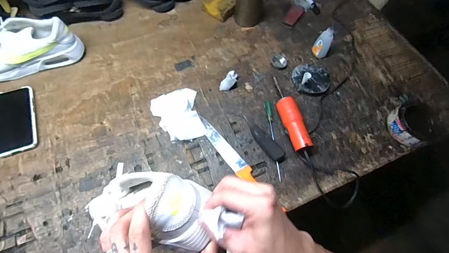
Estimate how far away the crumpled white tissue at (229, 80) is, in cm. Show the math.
Edges: (235, 71), (219, 90)
Physical size across the line of sight ≈ 6.2 cm
Apparent size = √((235 - 219)² + (90 - 71)²) = 25 px
Focal length ≈ 220 px
Depth = focal length × physical size / apparent size = 220 × 6.2 / 25 = 54.6 cm
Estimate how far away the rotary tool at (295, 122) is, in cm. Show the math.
Edges: (273, 75), (308, 160)
Physical size across the line of sight ≈ 21.5 cm
Apparent size = √((308 - 273)² + (160 - 75)²) = 92 px
Depth = focal length × physical size / apparent size = 220 × 21.5 / 92 = 51.4 cm
